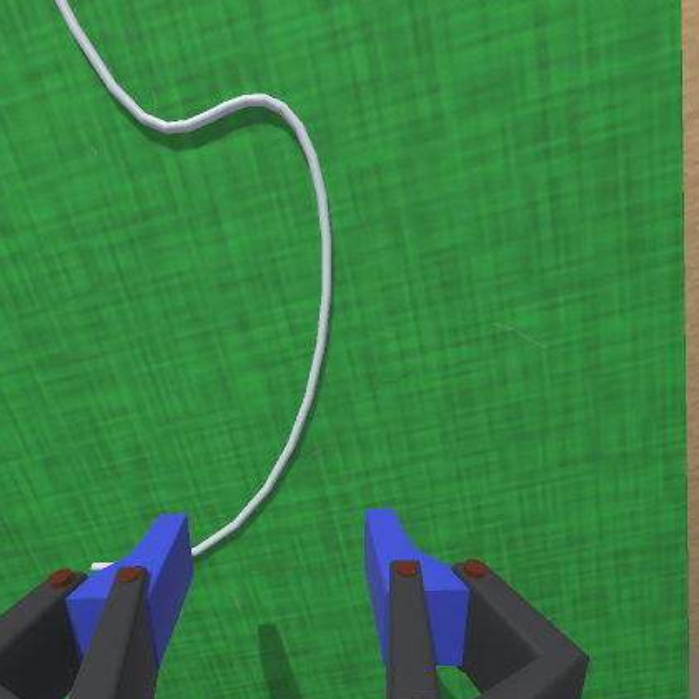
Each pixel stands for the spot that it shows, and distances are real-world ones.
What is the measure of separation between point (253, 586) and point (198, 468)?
0.190 feet

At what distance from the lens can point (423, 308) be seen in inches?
5.81

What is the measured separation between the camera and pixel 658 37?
0.454ft

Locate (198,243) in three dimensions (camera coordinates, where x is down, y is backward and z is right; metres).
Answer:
(-0.035, -0.137, -0.051)

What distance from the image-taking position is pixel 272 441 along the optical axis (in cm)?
15.2

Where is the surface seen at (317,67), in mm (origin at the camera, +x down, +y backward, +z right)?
(-83, -131, -11)

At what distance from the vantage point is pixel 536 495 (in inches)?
6.50

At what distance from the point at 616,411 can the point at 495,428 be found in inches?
1.70

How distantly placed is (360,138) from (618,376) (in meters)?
0.120

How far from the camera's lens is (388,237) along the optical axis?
142 mm

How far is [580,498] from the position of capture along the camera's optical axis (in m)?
0.167

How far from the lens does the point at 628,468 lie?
16.6cm

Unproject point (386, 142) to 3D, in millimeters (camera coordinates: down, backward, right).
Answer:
(-64, -137, 11)

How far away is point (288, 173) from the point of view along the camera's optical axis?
136mm

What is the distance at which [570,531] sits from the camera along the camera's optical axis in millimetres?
169
